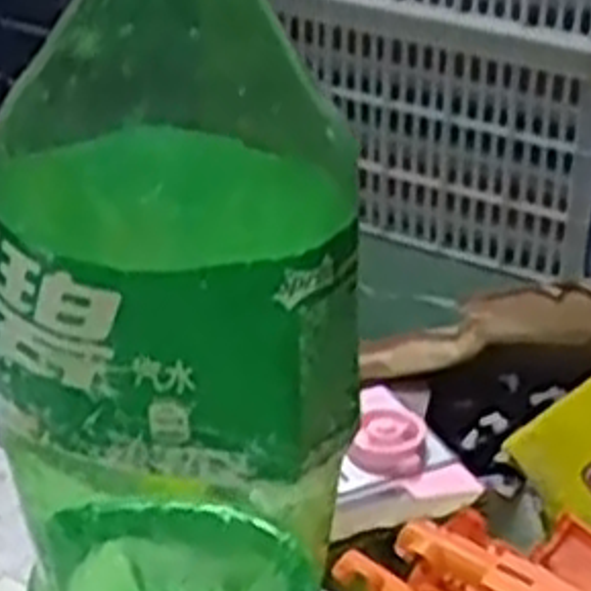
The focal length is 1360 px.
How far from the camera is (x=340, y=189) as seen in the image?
39.3cm

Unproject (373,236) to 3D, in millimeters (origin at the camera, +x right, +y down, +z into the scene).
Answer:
(119, -90, 2082)

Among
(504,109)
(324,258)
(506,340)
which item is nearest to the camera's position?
(324,258)

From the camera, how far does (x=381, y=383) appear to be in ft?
2.734

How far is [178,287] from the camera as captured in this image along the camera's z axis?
14.42 inches

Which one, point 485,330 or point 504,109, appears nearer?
point 485,330

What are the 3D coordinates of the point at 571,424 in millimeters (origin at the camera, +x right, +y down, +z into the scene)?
(124, 58, 603)

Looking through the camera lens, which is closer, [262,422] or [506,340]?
[262,422]

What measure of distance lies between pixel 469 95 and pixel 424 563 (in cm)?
148.2

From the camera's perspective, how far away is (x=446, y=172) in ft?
6.519

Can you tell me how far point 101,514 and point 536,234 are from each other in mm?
1517

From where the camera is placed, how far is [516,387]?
846mm

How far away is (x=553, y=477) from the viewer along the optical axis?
587 millimetres

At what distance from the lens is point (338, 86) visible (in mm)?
2012

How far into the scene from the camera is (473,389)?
0.868 m

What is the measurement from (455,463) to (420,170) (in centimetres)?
128.5

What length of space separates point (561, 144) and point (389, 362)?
1057 millimetres

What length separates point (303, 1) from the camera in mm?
1946

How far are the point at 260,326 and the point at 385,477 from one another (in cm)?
39.3

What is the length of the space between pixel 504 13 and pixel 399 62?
0.647 feet

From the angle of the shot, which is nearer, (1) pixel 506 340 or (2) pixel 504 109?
(1) pixel 506 340

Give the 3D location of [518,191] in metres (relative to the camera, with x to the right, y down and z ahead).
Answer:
(0.316, -0.147, 1.926)

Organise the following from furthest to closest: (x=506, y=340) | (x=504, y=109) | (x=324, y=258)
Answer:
1. (x=504, y=109)
2. (x=506, y=340)
3. (x=324, y=258)
